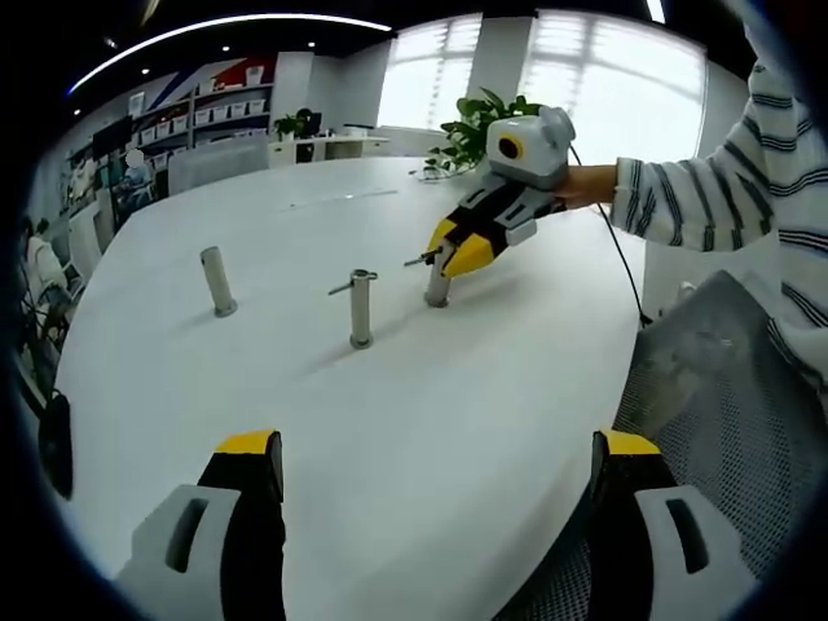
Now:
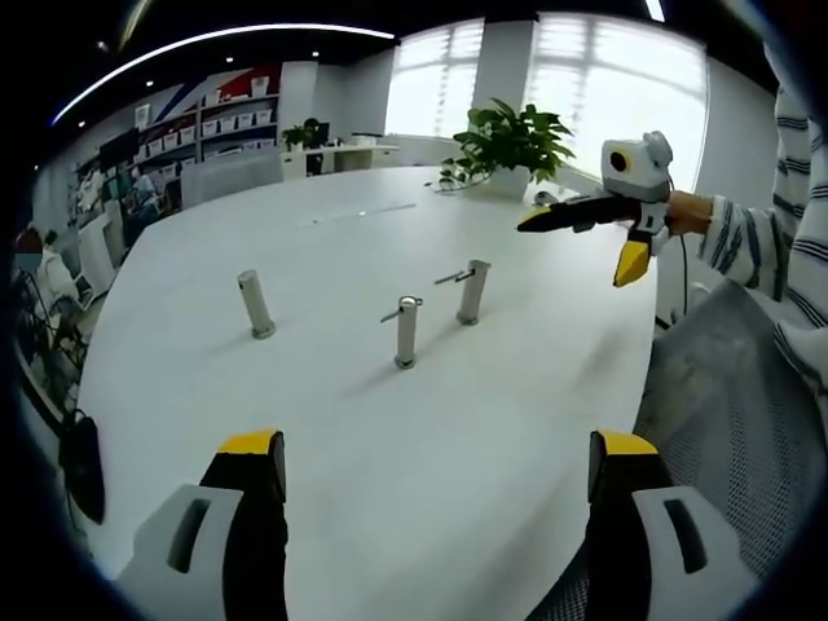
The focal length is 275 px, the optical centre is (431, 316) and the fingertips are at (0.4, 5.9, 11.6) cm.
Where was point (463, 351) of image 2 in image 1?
[427, 333]
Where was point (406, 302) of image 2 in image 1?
[358, 275]
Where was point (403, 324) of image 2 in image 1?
[355, 299]
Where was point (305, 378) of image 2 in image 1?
[260, 356]
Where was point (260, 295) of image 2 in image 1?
[222, 272]
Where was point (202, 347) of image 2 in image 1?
[168, 326]
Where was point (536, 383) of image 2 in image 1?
[504, 369]
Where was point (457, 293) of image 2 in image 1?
[425, 275]
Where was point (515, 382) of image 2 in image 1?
[481, 367]
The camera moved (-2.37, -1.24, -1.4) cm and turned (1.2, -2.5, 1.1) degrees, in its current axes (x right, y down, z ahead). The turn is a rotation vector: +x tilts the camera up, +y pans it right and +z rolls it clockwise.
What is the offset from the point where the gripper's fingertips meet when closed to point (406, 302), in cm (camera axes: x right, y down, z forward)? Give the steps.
Match in image 1: (358, 275)
Lens distortion: small
With the camera's turn undone = (358, 275) rotated by (-1.2, 2.5, -1.1) degrees = (370, 283)
Shift in x = 370 - 406 = -36 px
Pixels from centre = 370 - 431 = -61 px
Depth = (focal length * move right - pixels from centre * move ahead) / shift = (275 * (-2.37) - (-61) * (-1.4)) / (-36) = (-651.75 - 85.4) / (-36) = -737.15 / (-36) = 20.5 cm
Right of the camera = (x - centre x) * depth / focal length = (406 - 431) * 20.5 / 275 = -1.9 cm
Down from the camera = (y - centre y) * depth / focal length = (302 - 316) * 20.5 / 275 = -1.0 cm
Offset = (right, down, depth) - fingertips = (-1.9, -1.0, 20.5) - (0.4, 5.9, 11.6) = (-2.3, -6.9, 8.9) cm
If I closed now, would that point be between the fingertips? no
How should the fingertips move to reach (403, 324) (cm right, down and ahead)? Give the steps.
Match in image 1: (355, 299)
Lens distortion: small
With the camera's turn undone = (355, 299) rotated by (-1.2, 2.5, -1.1) degrees = (368, 306)
Shift in x = 368 - 403 = -35 px
Pixels from centre = 368 - 431 = -63 px
Depth = (focal length * move right - pixels from centre * move ahead) / shift = (275 * (-2.37) - (-63) * (-1.4)) / (-35) = (-651.75 - 88.2) / (-35) = -739.95 / (-35) = 21.1 cm
Right of the camera = (x - centre x) * depth / focal length = (403 - 431) * 21.1 / 275 = -2.1 cm
Down from the camera = (y - centre y) * depth / focal length = (324 - 316) * 21.1 / 275 = 0.6 cm
Offset = (right, down, depth) - fingertips = (-2.1, 0.6, 21.1) - (0.4, 5.9, 11.6) = (-2.5, -5.3, 9.5) cm
If I closed now, would that point be between the fingertips? no
